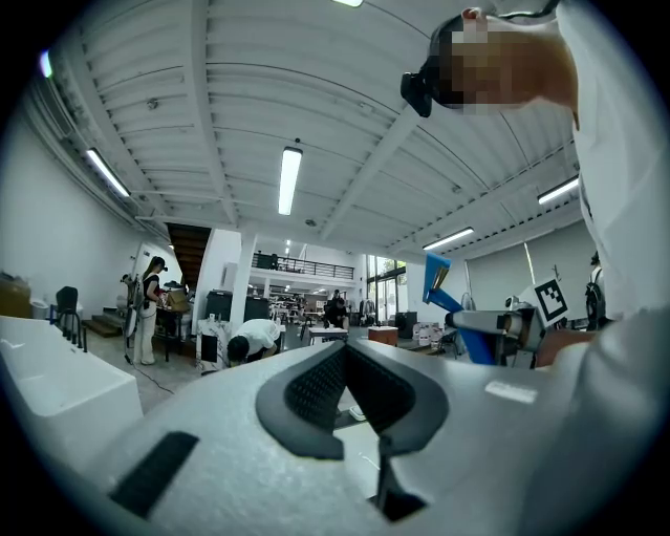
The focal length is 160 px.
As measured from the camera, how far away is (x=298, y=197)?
8.148 ft

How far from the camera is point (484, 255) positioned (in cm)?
340.9

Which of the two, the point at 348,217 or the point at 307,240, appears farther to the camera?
the point at 307,240

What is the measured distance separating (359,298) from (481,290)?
3960 millimetres

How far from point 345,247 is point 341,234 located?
34.1cm

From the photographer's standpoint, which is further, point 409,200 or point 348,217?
point 348,217

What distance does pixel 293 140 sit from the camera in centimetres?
146.0

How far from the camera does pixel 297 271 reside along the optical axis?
17.273 ft

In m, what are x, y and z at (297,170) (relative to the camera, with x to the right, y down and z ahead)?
(-0.415, -1.059, 1.529)

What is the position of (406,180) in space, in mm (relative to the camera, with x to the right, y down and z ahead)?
(1002, -1233, 1939)

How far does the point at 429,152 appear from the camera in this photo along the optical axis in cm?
142.5

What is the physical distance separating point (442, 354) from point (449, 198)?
3.39 m

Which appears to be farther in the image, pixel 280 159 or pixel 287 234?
pixel 287 234

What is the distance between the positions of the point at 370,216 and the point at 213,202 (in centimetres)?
311.0

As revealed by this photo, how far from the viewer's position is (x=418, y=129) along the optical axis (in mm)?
1183

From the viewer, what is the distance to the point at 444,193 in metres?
2.04

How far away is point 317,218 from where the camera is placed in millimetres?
3098

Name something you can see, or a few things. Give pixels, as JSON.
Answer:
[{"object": "squeegee", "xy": [478, 346]}]
